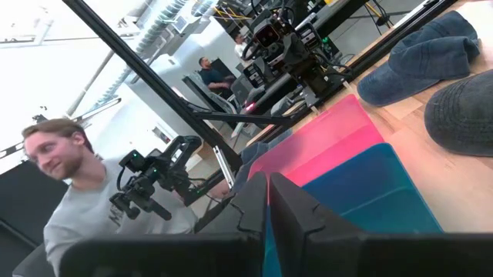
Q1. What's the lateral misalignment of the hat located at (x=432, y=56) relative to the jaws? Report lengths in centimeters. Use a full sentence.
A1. With respect to the gripper tips, the lateral displacement of the hat located at (x=432, y=56) is 29.1 cm right.

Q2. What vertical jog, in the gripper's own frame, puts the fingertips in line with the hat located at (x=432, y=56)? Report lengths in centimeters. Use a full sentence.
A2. The gripper's vertical error to the hat located at (x=432, y=56), expressed in its own frame, is 4.2 cm up.

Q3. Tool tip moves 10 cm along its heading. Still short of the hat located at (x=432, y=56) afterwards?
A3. Yes

